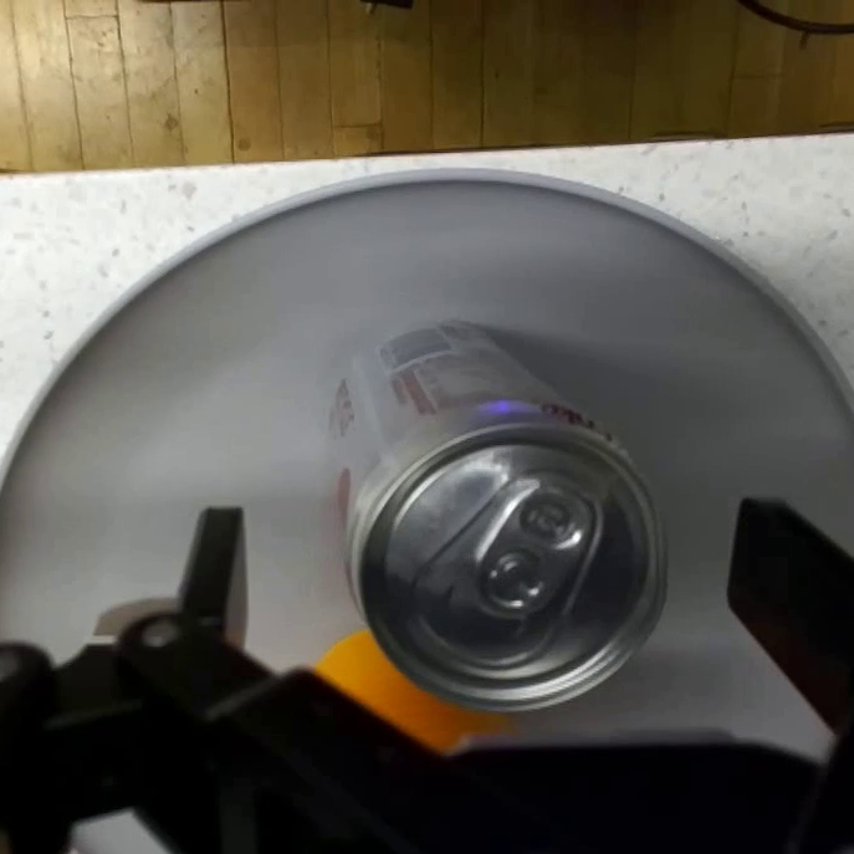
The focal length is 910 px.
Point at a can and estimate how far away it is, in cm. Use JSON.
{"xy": [501, 532], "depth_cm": 15.4}
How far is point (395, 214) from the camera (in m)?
0.233
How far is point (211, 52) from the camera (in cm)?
103.4
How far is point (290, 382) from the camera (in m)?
0.253
